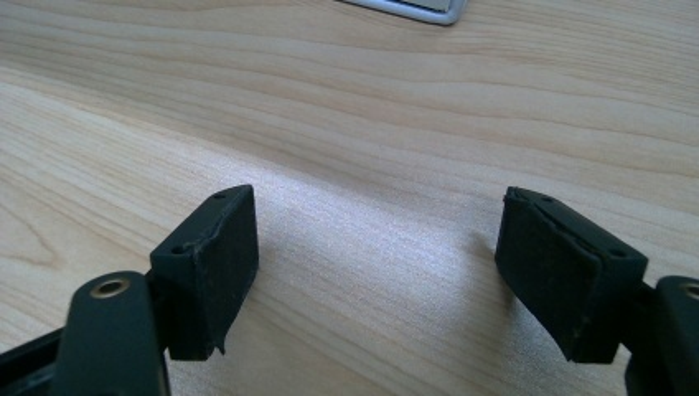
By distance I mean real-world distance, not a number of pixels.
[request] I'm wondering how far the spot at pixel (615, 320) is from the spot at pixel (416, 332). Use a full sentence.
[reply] From the spot at pixel (416, 332) to the spot at pixel (615, 320) it is 46 millimeters.
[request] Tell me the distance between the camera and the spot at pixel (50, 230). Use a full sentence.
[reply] The photo places the spot at pixel (50, 230) at a depth of 108 millimeters.
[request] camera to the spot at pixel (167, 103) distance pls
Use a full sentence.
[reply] From where the picture was taken, the spot at pixel (167, 103) is about 133 millimeters away.
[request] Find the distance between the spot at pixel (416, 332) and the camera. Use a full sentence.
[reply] From the lens, the spot at pixel (416, 332) is about 95 millimeters away.
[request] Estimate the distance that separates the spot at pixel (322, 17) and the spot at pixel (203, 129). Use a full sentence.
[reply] The distance from the spot at pixel (322, 17) to the spot at pixel (203, 129) is 74 millimeters.
